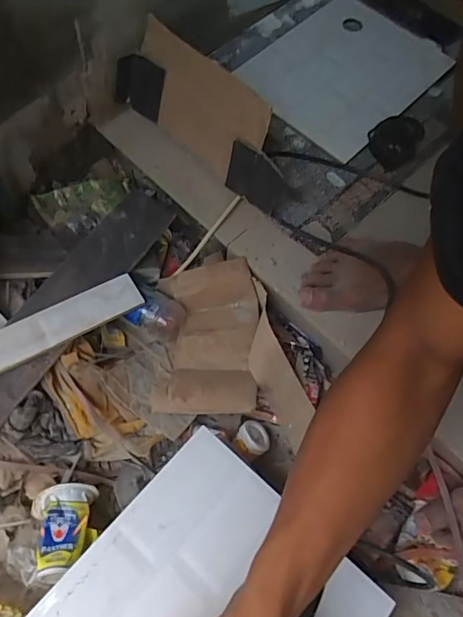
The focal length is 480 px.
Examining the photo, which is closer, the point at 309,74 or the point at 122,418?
the point at 122,418

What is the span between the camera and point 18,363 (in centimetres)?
55.6

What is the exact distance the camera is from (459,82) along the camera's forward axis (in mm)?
830

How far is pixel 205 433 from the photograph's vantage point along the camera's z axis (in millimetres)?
513

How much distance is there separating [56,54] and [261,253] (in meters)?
0.36

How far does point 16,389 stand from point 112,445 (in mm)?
131

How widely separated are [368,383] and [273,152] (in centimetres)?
47.5

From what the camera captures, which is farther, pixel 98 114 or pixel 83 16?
pixel 98 114

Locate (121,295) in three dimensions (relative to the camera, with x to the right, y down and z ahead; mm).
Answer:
(-143, -18, 617)

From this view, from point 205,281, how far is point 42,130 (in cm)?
31.3

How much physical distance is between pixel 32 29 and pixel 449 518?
73.6 cm

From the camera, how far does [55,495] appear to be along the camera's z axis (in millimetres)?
520

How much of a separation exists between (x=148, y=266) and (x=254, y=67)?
0.41 meters

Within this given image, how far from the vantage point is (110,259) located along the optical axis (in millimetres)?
644

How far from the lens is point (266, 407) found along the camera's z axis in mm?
620

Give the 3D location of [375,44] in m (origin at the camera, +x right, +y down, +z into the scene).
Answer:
(0.253, -0.467, 0.851)

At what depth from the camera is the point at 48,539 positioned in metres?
0.50

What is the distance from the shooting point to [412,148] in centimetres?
76.3

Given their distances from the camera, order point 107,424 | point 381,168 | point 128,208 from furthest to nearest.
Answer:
point 381,168
point 128,208
point 107,424

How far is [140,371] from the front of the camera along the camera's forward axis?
0.63 m

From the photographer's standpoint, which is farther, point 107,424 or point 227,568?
point 107,424

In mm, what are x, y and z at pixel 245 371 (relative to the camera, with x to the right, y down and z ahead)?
(17, 81, 611)

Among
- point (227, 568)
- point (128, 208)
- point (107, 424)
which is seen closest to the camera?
point (227, 568)
